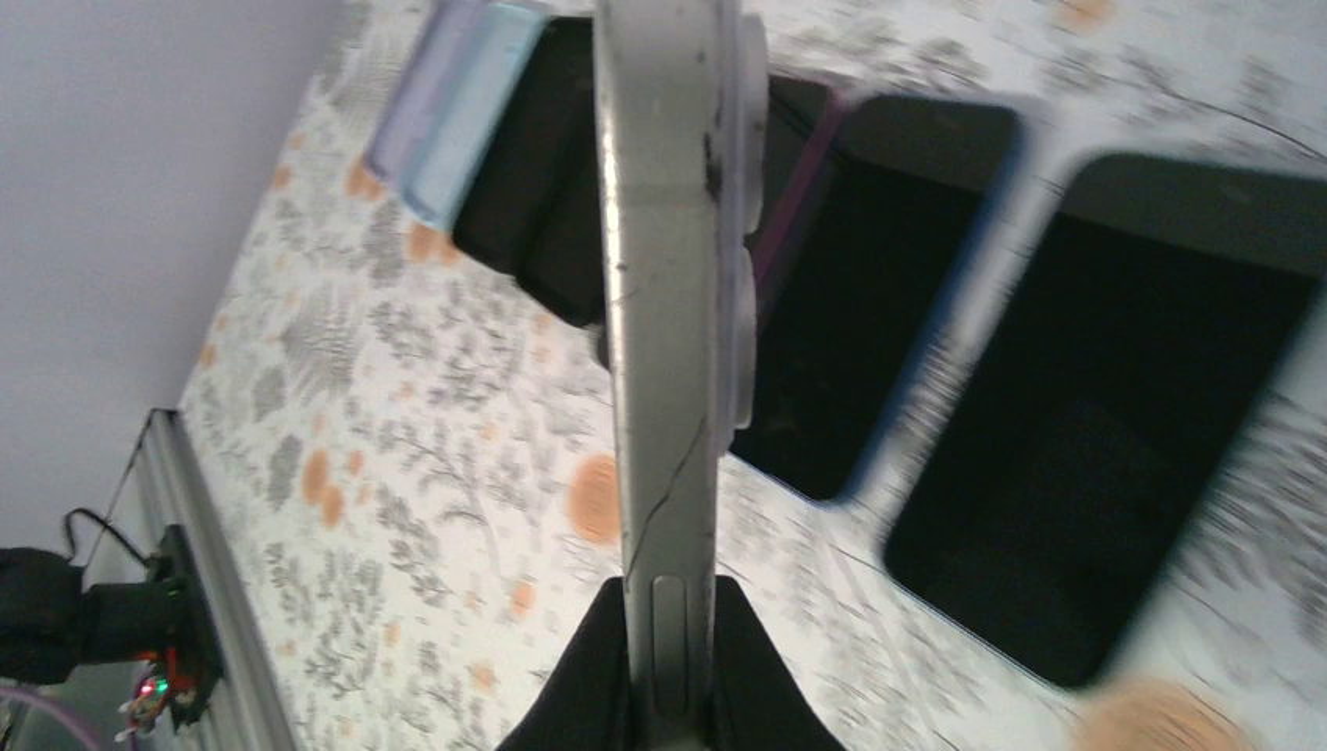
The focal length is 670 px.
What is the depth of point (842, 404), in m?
0.23
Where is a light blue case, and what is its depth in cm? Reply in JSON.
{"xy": [490, 63], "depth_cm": 45.7}
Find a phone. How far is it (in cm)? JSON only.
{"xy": [1168, 288], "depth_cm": 18.0}
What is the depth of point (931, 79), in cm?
24.8
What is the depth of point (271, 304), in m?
0.62
